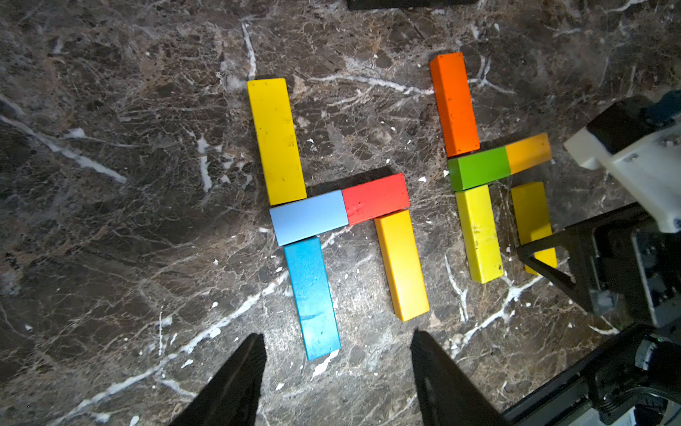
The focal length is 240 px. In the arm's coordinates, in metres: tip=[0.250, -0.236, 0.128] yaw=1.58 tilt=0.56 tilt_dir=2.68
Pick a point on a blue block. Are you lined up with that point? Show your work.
Blue block: pixel (306, 267)
Spot straight below the gripper: (300, 278)
Gap right in the image ≈ 0.005 m
Gap up in the image ≈ 0.008 m
Image right, in the arm's axes = (cos(yaw), sin(yaw)) = (cos(1.58), sin(1.58)) = (-0.009, 1.000)
Image up, in the arm's axes = (-sin(yaw), cos(yaw)) = (-1.000, -0.009)
Move = gap right × image right + gap up × image up = 0.005 × (-0.009, 1.000) + 0.008 × (-1.000, -0.009) = (-0.008, 0.005) m
New position = tip + move = (0.250, -0.236) + (-0.008, 0.005) = (0.242, -0.231) m
Distance to move = √((-0.008)² + 0.005²) = 0.009 m
Lined up (within 0.02 m)? 0.009 < 0.02, so yes
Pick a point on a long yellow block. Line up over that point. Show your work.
Long yellow block: pixel (400, 261)
Spot straight below the gripper: (300, 278)
Gap right in the image ≈ 0.089 m
Gap up in the image ≈ 0.008 m
Image right, in the arm's axes = (cos(yaw), sin(yaw)) = (cos(1.58), sin(1.58)) = (-0.009, 1.000)
Image up, in the arm's axes = (-sin(yaw), cos(yaw)) = (-1.000, -0.009)
Move = gap right × image right + gap up × image up = 0.089 × (-0.009, 1.000) + 0.008 × (-1.000, -0.009) = (-0.009, 0.089) m
New position = tip + move = (0.250, -0.236) + (-0.009, 0.089) = (0.241, -0.147) m
Distance to move = √((-0.009)² + 0.089²) = 0.089 m
Lined up before moving (within 0.02 m)? 0.089 ≥ 0.02, so no
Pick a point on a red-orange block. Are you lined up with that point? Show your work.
Red-orange block: pixel (448, 67)
Spot straight below the gripper: (300, 278)
Gap right in the image ≈ 0.139 m
Gap up in the image ≈ 0.178 m
Image right, in the arm's axes = (cos(yaw), sin(yaw)) = (cos(1.58), sin(1.58)) = (-0.009, 1.000)
Image up, in the arm's axes = (-sin(yaw), cos(yaw)) = (-1.000, -0.009)
Move = gap right × image right + gap up × image up = 0.139 × (-0.009, 1.000) + 0.178 × (-1.000, -0.009) = (-0.179, 0.137) m
New position = tip + move = (0.250, -0.236) + (-0.179, 0.137) = (0.071, -0.099) m
Distance to move = √((-0.179)² + 0.137²) = 0.225 m
Lined up (within 0.02 m)? 0.225 ≥ 0.02, so no
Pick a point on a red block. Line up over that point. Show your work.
Red block: pixel (379, 197)
Spot straight below the gripper: (300, 278)
Gap right in the image ≈ 0.069 m
Gap up in the image ≈ 0.061 m
Image right, in the arm's axes = (cos(yaw), sin(yaw)) = (cos(1.58), sin(1.58)) = (-0.009, 1.000)
Image up, in the arm's axes = (-sin(yaw), cos(yaw)) = (-1.000, -0.009)
Move = gap right × image right + gap up × image up = 0.069 × (-0.009, 1.000) + 0.061 × (-1.000, -0.009) = (-0.062, 0.068) m
New position = tip + move = (0.250, -0.236) + (-0.062, 0.068) = (0.188, -0.168) m
Distance to move = √((-0.062)² + 0.068²) = 0.092 m
Lined up before moving (within 0.02 m)? 0.092 ≥ 0.02, so no
